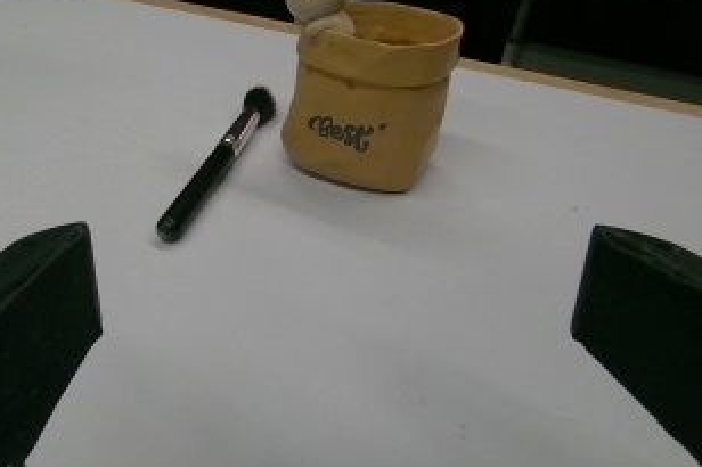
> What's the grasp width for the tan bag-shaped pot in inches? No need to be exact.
3 inches
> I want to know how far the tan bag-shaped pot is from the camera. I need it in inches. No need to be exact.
9 inches
